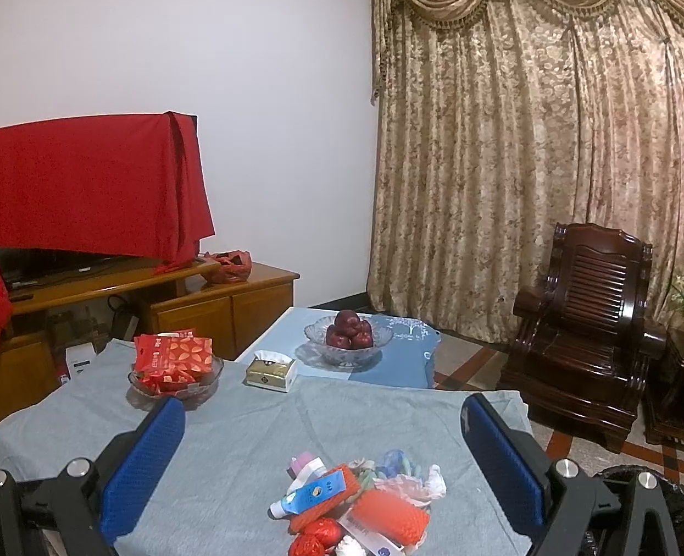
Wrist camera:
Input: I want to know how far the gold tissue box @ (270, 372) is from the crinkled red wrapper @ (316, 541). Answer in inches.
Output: Roughly 19.0 inches.
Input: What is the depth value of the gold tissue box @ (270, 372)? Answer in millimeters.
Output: Roughly 797 millimeters.
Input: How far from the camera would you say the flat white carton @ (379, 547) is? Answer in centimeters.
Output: Roughly 34.1 centimeters.
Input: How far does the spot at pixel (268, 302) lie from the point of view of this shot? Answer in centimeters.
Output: Roughly 165.2 centimeters.
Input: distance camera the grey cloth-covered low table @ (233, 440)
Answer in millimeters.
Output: Roughly 605 millimeters.
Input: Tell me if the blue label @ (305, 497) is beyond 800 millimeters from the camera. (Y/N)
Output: N.
